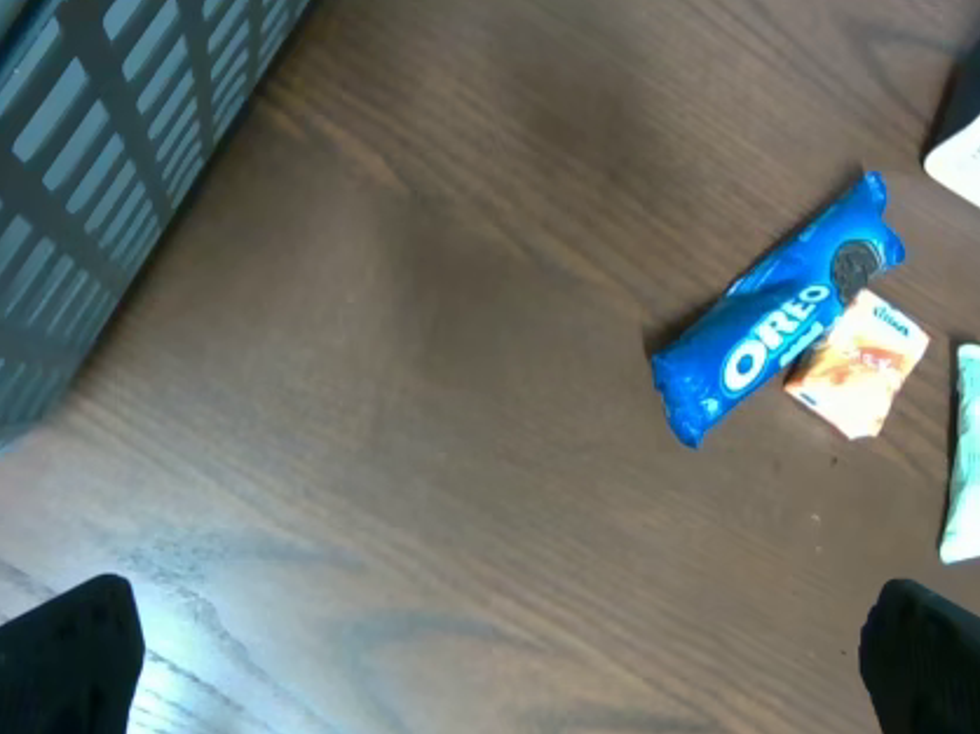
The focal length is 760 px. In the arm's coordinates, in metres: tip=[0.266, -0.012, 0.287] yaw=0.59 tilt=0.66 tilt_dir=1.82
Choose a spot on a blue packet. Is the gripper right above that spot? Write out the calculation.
Blue packet: at (781, 306)
Going straight down, the gripper lands at: (344, 508)
Offset right in the image: about 0.225 m
Offset up in the image: about 0.109 m
Image right, in the arm's axes = (cos(yaw), sin(yaw)) = (cos(0.59), sin(0.59)) = (0.831, 0.556)
Image up, in the arm's axes = (-sin(yaw), cos(yaw)) = (-0.556, 0.831)
Move = offset right * image right + offset up * image up = 0.225 * (0.831, 0.556) + 0.109 * (-0.556, 0.831) = (0.126, 0.216) m
New position = tip + move = (0.266, -0.012) + (0.126, 0.216) = (0.392, 0.204) m
Distance to move = sqrt(0.126^2 + 0.216^2) = 0.250 m
Lined up (within 0.02 m)? 0.250 >= 0.02, so no
